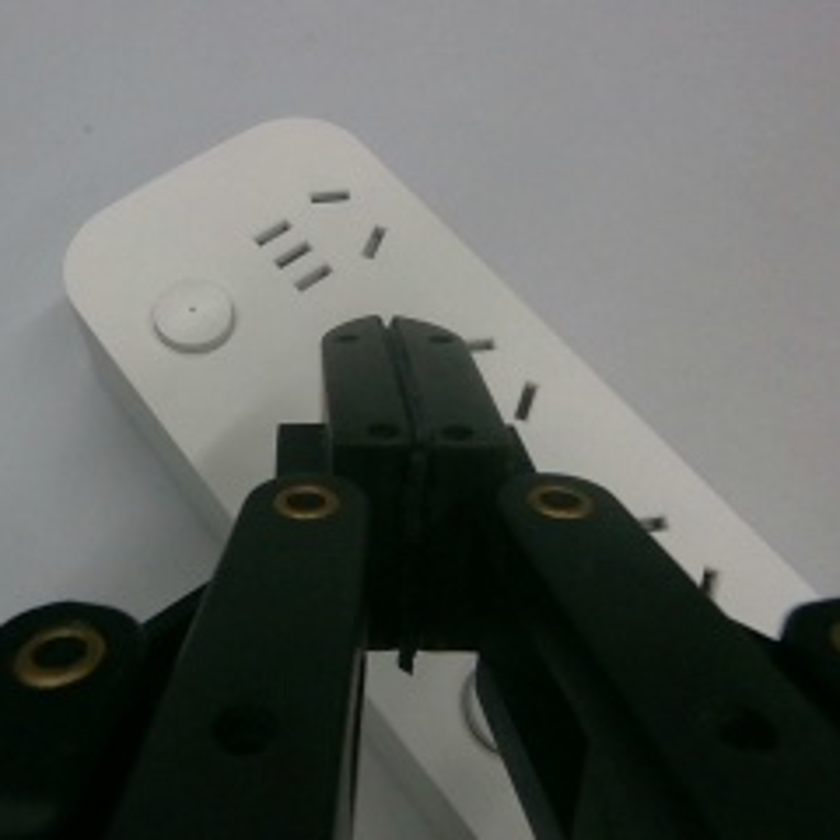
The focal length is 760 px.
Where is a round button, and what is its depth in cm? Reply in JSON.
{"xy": [194, 306], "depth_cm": 13.6}
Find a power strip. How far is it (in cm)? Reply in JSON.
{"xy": [278, 239], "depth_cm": 14.5}
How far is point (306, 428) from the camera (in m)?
0.095
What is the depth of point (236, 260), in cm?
14.3
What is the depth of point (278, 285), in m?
0.141
